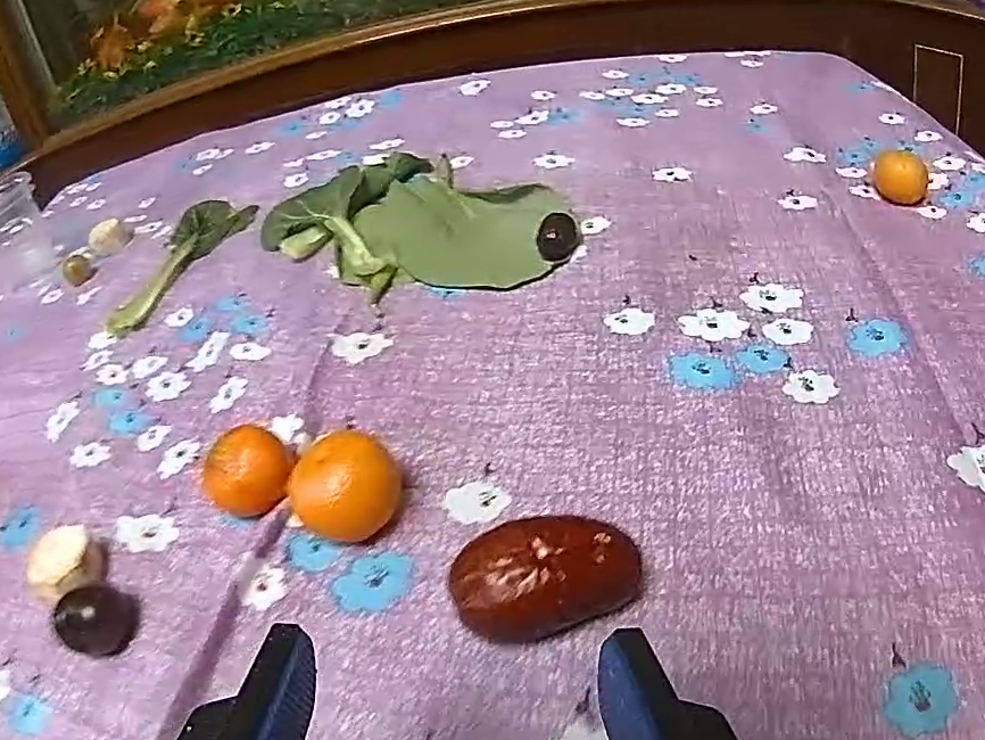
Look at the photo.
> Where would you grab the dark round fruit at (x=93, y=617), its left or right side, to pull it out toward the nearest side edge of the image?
left
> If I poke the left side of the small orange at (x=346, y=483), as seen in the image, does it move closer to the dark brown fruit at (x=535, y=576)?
yes
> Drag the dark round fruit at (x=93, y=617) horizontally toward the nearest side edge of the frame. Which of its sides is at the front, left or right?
left
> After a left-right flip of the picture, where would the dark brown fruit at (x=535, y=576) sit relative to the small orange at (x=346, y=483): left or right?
left
